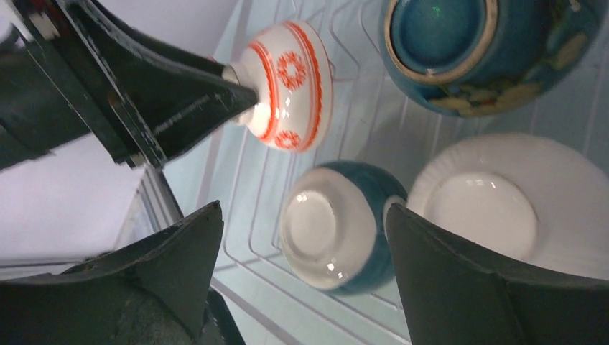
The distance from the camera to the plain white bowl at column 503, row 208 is 5.9 inches.
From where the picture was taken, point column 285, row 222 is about 10.0 inches away.
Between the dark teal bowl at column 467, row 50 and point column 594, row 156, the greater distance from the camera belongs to point column 594, row 156.
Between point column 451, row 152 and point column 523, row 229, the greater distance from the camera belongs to point column 451, row 152.
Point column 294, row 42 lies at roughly 8.8 inches from the camera.
